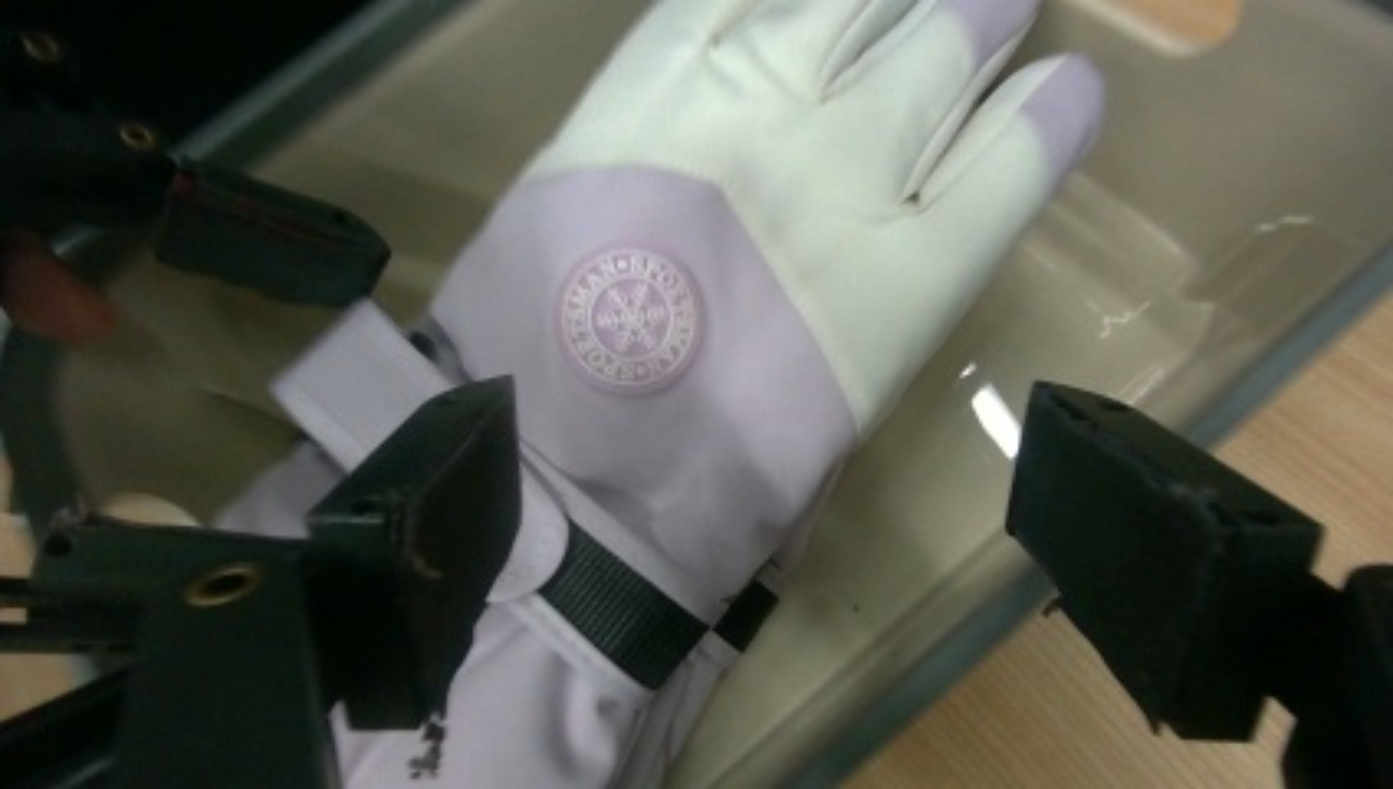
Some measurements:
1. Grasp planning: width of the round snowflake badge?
approx. 0.027m
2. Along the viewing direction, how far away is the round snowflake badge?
approx. 0.142m
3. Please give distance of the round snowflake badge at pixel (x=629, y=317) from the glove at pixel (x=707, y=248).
approx. 0.022m
